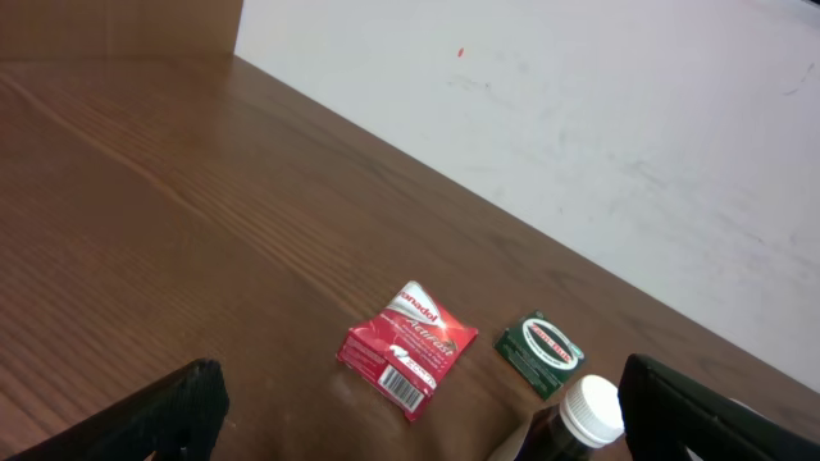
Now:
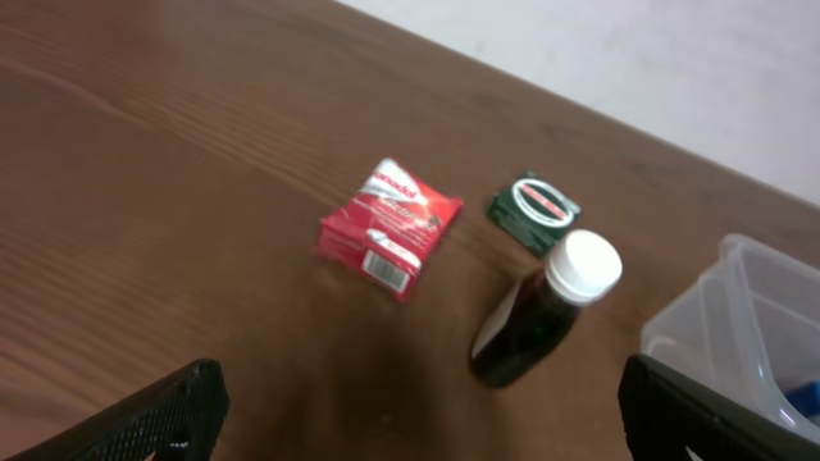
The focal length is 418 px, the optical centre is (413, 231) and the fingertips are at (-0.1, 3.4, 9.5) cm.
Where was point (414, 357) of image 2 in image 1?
out of view
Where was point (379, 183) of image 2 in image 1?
[405, 303]
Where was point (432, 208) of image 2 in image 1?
[450, 333]
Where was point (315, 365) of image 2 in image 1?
out of view
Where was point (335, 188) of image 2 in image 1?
[360, 301]
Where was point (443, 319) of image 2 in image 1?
[450, 446]
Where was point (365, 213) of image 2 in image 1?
[391, 329]
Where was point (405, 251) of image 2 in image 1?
[423, 372]
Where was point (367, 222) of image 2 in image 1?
[391, 338]
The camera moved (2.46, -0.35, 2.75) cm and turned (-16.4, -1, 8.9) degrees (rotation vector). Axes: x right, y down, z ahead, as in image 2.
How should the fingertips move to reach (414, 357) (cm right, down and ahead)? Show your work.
In image 1: out of view, so can't triangulate
Estimated depth ≈ 25.7 cm
Right of the camera = (x − centre x) × depth ÷ focal length = (414 − 413) × 25.7 ÷ 418 = 0.1 cm
Down from the camera = (y − centre y) × depth ÷ focal length = (357 − 231) × 25.7 ÷ 418 = 7.7 cm
Offset = (right, down, depth) − fingertips = (0.1, 7.7, 25.7) − (-0.1, 3.4, 9.5) = (0.2, 4.3, 16.2) cm
Would closing now pinch that exact spot? no
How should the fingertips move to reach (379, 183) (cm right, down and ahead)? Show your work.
In image 1: (405, 303)
Lens distortion: small
Without the rotation = (405, 303) rotated by (16.4, 1, -8.9) degrees = (414, 183)
Parallax in x = 414 − 379 = 35 px
Pixels from centre = 414 − 413 = 1 px
Depth = (focal length × move right − pixels from centre × move ahead) ÷ parallax = (418 × 2.46 − 1 × 2.75) ÷ 35 = (1028.28 − 2.75) ÷ 35 = 1025.53 ÷ 35 = 29.3 cm
Right of the camera = (x − centre x) × depth ÷ focal length = (379 − 413) × 29.3 ÷ 418 = -2.4 cm
Down from the camera = (y − centre y) × depth ÷ focal length = (183 − 231) × 29.3 ÷ 418 = -3.4 cm
Offset = (right, down, depth) − fingertips = (-2.4, -3.4, 29.3) − (-0.1, 3.4, 9.5) = (-2.3, -6.8, 19.8) cm
Would closing now pinch that exact spot? no
